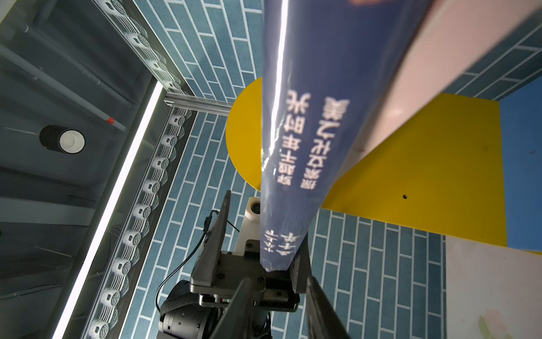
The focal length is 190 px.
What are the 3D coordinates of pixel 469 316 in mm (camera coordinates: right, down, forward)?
(418, 279, 411)

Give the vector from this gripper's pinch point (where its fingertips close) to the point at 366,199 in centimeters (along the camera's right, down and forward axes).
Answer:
(12.6, -2.2, 17.0)

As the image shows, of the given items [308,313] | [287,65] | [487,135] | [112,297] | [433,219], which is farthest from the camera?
[112,297]

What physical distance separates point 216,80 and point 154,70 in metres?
0.198

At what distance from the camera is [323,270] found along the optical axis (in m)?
0.549

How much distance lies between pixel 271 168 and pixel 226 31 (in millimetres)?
471

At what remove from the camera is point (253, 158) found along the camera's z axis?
0.929 ft

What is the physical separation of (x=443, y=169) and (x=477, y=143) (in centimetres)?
6.6

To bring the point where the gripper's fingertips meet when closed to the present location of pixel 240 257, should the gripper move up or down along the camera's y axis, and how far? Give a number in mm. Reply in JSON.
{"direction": "down", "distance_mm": 26}

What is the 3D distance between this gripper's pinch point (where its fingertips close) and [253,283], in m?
0.084

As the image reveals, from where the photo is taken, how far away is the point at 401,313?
51.6cm

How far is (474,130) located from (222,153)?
609mm

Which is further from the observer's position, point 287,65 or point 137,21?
point 137,21

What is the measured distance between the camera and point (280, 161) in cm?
7.4

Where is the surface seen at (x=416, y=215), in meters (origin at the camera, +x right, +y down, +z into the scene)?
(0.188, 0.047, 0.257)

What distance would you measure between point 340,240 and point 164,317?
0.474m

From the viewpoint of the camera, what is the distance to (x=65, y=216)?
1.649 meters

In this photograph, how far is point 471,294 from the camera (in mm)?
416

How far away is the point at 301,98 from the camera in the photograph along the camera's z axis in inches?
2.11

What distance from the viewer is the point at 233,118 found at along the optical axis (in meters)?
0.301

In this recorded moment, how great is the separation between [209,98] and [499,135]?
0.720 m

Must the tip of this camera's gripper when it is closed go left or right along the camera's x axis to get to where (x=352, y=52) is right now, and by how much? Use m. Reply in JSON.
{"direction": "right", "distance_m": 0.019}

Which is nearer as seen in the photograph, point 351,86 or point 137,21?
point 351,86

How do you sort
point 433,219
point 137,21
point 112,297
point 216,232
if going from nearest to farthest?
1. point 216,232
2. point 433,219
3. point 137,21
4. point 112,297

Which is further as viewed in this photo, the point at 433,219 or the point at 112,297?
the point at 112,297

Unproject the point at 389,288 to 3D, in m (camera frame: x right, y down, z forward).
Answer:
(0.314, 0.287, 0.532)

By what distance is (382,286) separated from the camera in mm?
534
